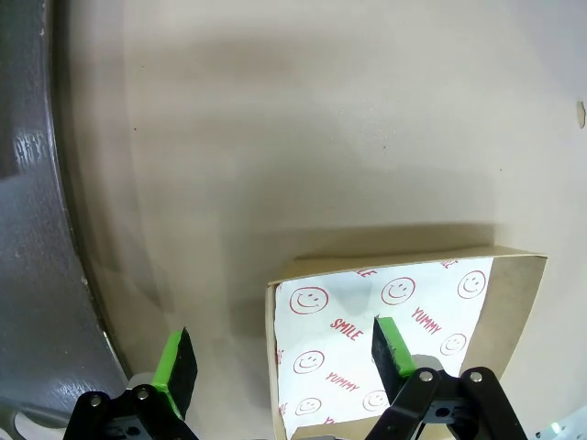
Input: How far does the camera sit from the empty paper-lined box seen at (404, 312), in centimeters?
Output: 17.0 centimeters.
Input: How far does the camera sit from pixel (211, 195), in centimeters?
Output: 14.2 centimeters.
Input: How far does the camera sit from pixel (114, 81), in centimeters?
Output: 11.9 centimeters.
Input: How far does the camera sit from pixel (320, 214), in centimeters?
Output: 14.8 centimeters.
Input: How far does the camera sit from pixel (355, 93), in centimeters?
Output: 12.9 centimeters.
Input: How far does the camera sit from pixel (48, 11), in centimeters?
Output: 9.7 centimeters.
